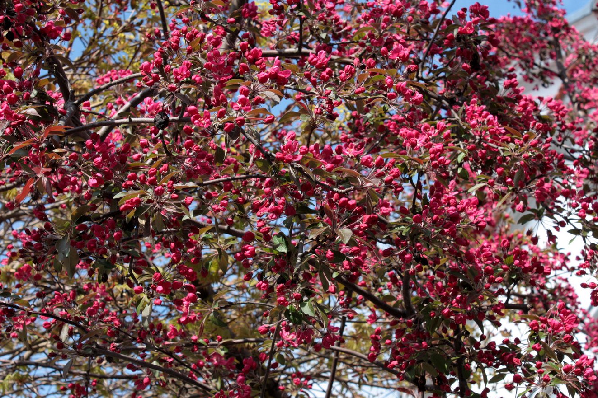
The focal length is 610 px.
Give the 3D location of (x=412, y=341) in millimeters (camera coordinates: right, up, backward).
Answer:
(601, -754, -3212)

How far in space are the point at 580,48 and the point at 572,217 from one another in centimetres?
691

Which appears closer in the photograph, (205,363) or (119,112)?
(119,112)

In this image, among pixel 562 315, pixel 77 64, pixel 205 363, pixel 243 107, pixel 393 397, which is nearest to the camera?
pixel 243 107

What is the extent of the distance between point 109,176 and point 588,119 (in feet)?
29.5

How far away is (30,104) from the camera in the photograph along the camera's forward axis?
2.70 meters

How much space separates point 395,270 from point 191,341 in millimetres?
1256

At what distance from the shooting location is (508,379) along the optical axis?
20.1ft

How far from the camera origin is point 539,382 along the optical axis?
2.82 meters

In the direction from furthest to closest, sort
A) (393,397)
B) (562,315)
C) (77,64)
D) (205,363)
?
1. (393,397)
2. (77,64)
3. (205,363)
4. (562,315)

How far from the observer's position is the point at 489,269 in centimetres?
310

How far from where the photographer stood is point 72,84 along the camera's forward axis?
5.39 meters

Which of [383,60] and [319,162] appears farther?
[383,60]

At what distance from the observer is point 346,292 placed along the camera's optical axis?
3.93 meters

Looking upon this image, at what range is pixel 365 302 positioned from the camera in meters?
4.80

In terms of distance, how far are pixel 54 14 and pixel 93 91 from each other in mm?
657

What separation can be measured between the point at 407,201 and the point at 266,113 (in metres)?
2.43

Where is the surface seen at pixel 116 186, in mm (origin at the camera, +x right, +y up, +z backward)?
(-781, 54, -2570)

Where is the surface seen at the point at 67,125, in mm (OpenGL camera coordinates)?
(-1102, 349, -2856)

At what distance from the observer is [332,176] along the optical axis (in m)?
2.54

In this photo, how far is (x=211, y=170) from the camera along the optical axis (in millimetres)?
2619

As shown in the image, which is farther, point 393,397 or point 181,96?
point 393,397

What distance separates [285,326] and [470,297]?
3.10 feet
